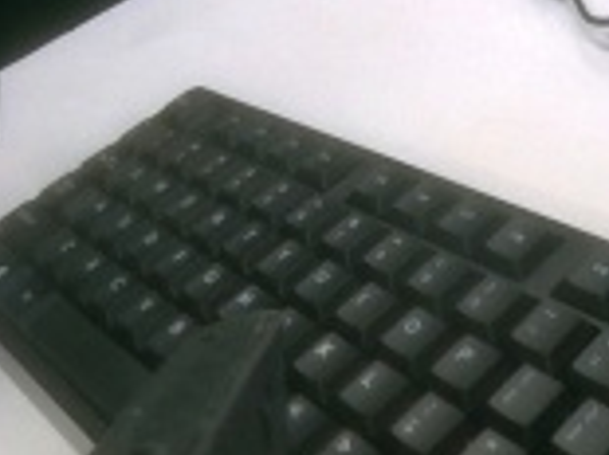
Taking point column 253, row 409 as the reference, point column 540, row 21 is farther away by 0.28 m.
Point column 190, row 76 has a depth from the camera of 0.43 m.
Seen from the camera, point column 442, row 417 lies at a depth of 0.19 m.
Between point column 119, row 76 and point column 567, row 33, the one closer to the camera is point column 567, row 33.
